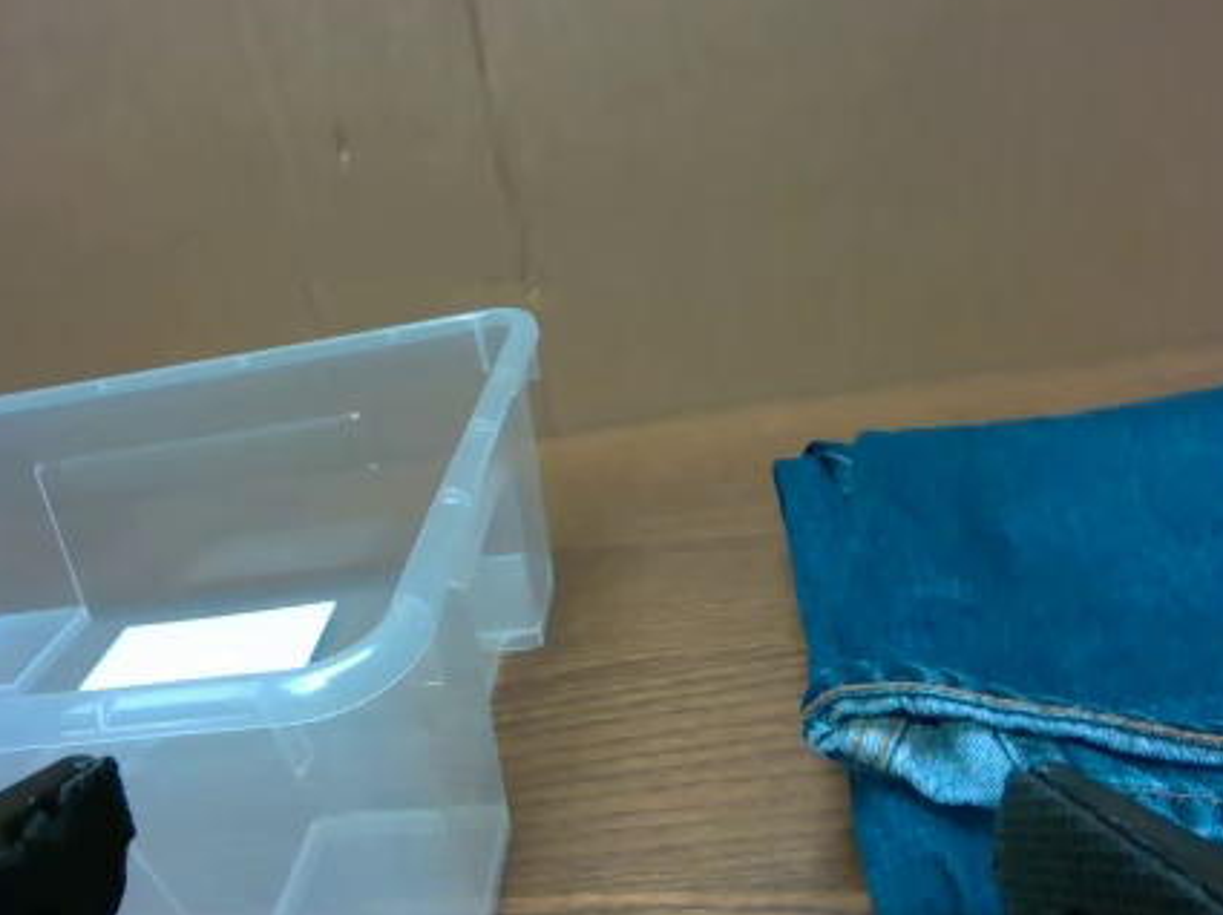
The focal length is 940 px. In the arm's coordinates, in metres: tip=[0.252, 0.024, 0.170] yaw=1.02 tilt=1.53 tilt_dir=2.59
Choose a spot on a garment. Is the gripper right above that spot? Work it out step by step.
Garment: pixel (1152, 591)
Spot straight below the gripper: below the image
Offset right in the image ≈ 0.174 m
Offset up in the image ≈ 0.191 m
Image right, in the arm's axes = (cos(yaw), sin(yaw)) = (cos(1.02), sin(1.02)) = (0.523, 0.852)
Image up, in the arm's axes = (-sin(yaw), cos(yaw)) = (-0.852, 0.523)
Move = offset right * image right + offset up * image up = 0.174 * (0.523, 0.852) + 0.191 * (-0.852, 0.523) = (-0.072, 0.248) m
New position = tip + move = (0.252, 0.024) + (-0.072, 0.248) = (0.180, 0.272) m
Length of the move = sqrt((-0.072)^2 + 0.248^2) = 0.258 m
Lined up (within 0.02 m)? 0.258 >= 0.02, so no
